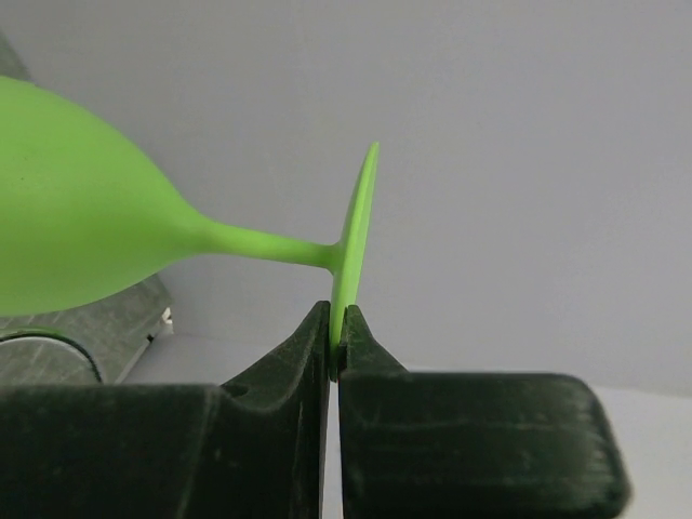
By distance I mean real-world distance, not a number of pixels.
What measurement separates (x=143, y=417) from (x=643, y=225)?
16.35 inches

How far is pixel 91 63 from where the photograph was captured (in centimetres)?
39.6

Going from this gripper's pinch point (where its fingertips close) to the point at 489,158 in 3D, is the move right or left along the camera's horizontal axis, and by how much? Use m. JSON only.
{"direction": "right", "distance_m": 0.116}

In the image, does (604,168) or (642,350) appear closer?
(604,168)

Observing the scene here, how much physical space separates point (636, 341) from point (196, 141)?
0.49m

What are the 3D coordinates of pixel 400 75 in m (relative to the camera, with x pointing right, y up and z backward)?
(0.036, 0.141, -0.330)

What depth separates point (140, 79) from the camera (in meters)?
0.40

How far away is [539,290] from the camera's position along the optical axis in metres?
0.43

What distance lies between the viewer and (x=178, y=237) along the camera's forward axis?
13.5 cm

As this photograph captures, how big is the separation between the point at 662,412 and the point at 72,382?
2.145ft

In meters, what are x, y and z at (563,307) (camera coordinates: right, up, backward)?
(0.214, -0.052, -0.432)

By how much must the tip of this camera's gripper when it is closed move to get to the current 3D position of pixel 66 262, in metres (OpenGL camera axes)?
(-0.077, 0.015, 0.032)

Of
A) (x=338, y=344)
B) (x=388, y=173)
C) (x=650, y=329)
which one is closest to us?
(x=338, y=344)

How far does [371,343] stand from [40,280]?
0.09 meters

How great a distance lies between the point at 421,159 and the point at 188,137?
9.23 inches

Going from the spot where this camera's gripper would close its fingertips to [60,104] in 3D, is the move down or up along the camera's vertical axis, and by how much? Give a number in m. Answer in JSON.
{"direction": "up", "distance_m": 0.063}

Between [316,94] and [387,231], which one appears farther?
[387,231]

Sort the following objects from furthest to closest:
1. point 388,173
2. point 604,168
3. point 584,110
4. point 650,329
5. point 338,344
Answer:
1. point 650,329
2. point 388,173
3. point 604,168
4. point 584,110
5. point 338,344

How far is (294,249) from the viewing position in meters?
0.14

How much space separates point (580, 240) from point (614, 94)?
0.431 feet

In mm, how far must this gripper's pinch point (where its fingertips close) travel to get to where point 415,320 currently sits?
365

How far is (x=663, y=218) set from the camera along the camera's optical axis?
1.135ft

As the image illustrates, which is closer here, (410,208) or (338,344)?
(338,344)

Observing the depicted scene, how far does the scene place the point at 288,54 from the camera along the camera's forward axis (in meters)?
0.34

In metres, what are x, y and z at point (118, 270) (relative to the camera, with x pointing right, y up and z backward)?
(-0.073, -0.004, -0.130)

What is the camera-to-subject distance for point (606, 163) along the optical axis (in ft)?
1.08

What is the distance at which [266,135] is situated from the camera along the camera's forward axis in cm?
40.1
